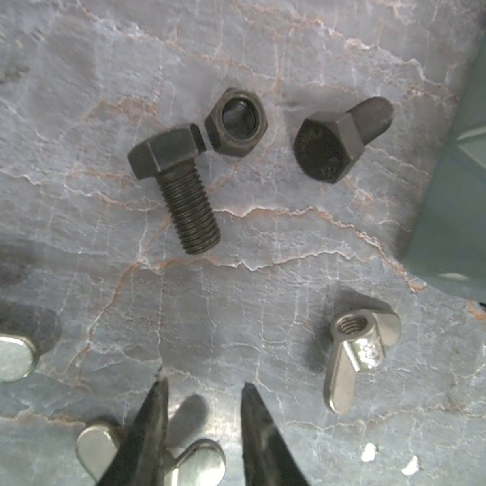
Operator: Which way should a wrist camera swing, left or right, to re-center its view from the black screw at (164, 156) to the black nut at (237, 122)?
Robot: right
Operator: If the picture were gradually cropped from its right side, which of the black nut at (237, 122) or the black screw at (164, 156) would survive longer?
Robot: the black screw
